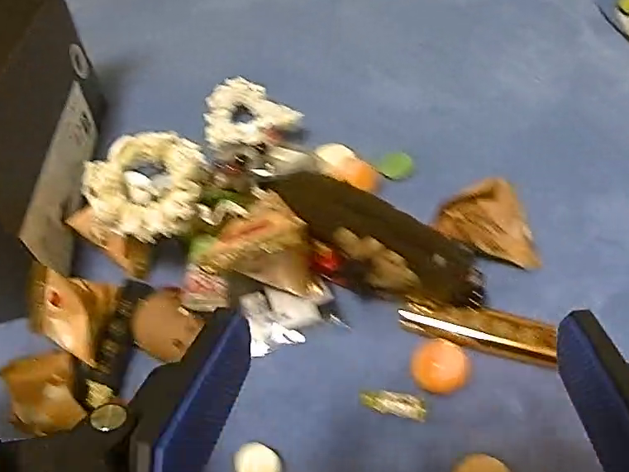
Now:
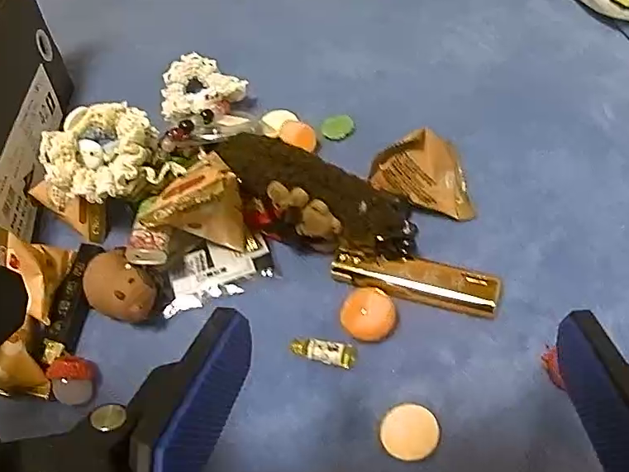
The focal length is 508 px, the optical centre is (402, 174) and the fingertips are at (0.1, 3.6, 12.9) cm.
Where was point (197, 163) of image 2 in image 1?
[256, 203]
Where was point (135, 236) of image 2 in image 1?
[191, 279]
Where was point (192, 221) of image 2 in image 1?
[254, 265]
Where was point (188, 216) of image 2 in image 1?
[250, 262]
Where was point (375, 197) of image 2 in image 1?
[445, 245]
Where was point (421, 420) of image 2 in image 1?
[493, 471]
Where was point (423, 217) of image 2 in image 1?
[489, 265]
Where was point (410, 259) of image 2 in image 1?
[479, 309]
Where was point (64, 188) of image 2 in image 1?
[109, 223]
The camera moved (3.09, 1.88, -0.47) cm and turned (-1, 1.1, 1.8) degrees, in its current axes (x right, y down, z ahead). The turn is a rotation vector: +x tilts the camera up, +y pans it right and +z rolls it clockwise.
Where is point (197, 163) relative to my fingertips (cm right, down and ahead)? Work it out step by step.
Match in image 1: (256, 203)
Lens distortion: too large to triangulate
Estimated depth ~ 25.9 cm
Right of the camera ~ -11.1 cm
Down from the camera ~ -0.6 cm
Offset = (right, down, depth) - fingertips = (-11.1, -0.6, 25.9) - (0.1, 3.6, 12.9) = (-11.2, -4.2, 13.0) cm
Between the fingers? no
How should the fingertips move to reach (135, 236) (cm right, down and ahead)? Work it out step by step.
Match in image 1: (191, 279)
Lens distortion: too large to triangulate
Estimated depth ~ 23.3 cm
Right of the camera ~ -13.6 cm
Down from the camera ~ 3.2 cm
Offset = (right, down, depth) - fingertips = (-13.6, 3.2, 23.3) - (0.1, 3.6, 12.9) = (-13.7, -0.4, 10.4) cm
Between the fingers? no
